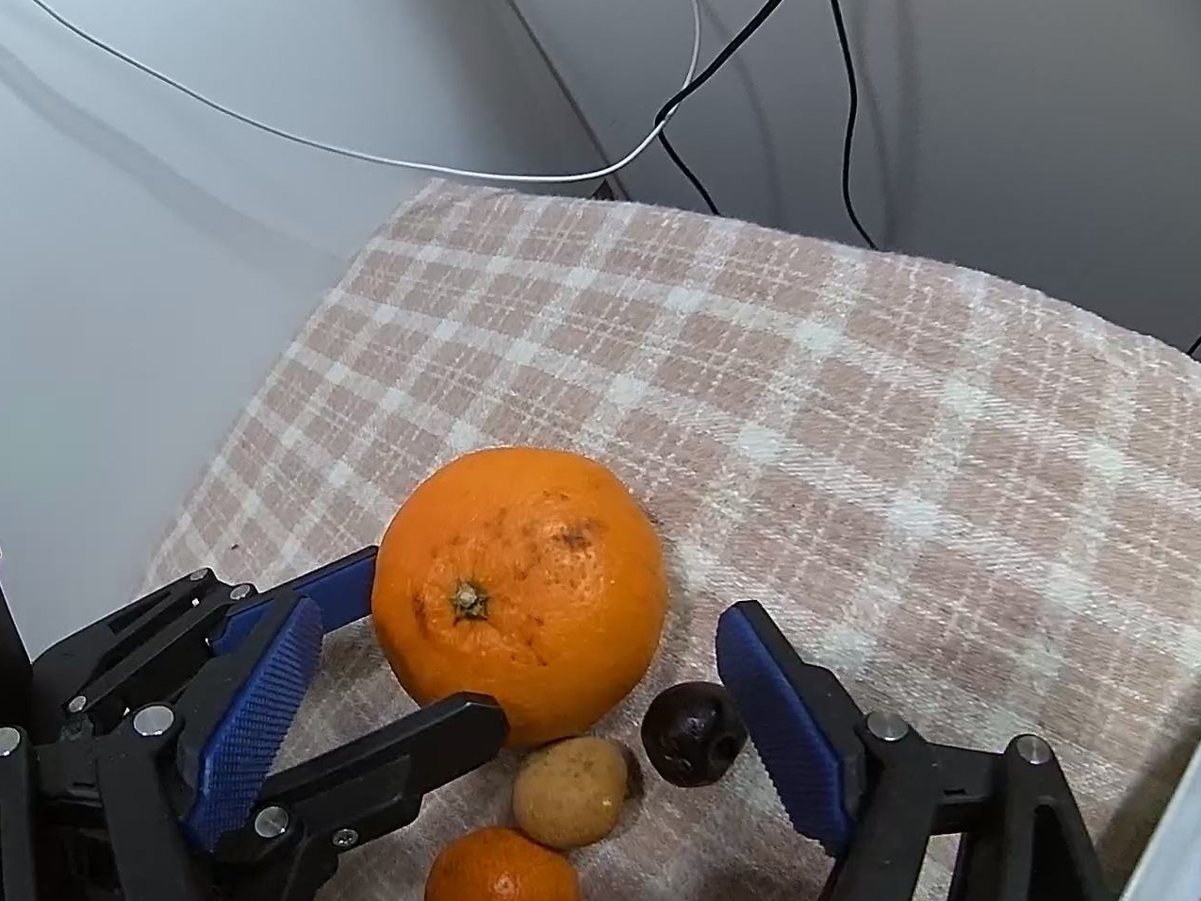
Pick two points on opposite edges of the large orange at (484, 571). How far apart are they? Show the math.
Physical span ≈ 6.7 cm
Endpoints: (387, 529), (656, 648)
Span in pixels = √((656 − 387)² + (648 − 529)²) = 294 px
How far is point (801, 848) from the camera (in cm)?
10.0
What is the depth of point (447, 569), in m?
0.121
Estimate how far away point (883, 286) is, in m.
0.150
